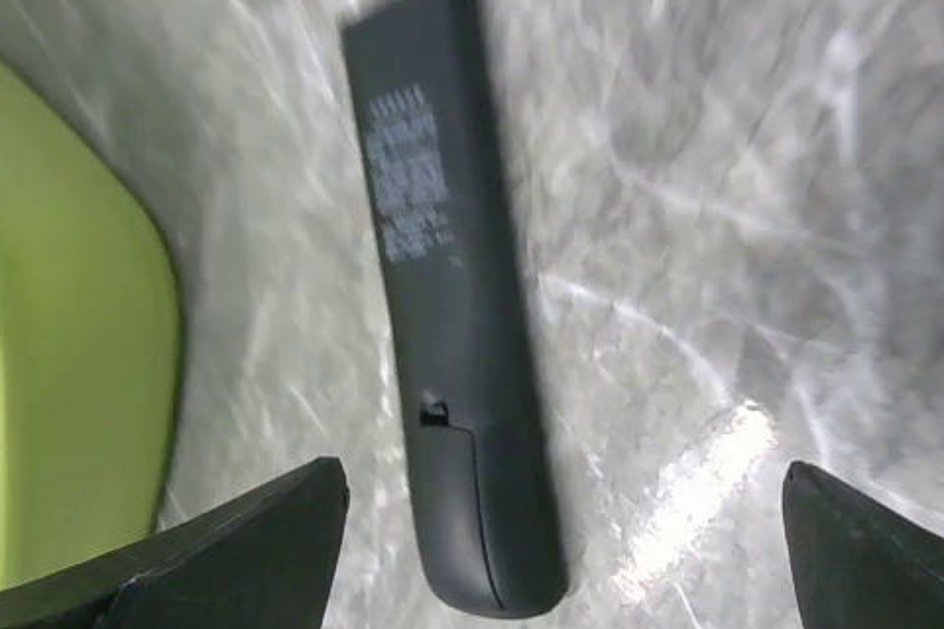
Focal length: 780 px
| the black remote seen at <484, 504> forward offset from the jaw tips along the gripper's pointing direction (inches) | 1.3 |
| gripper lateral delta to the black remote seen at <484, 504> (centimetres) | 2.5 left |
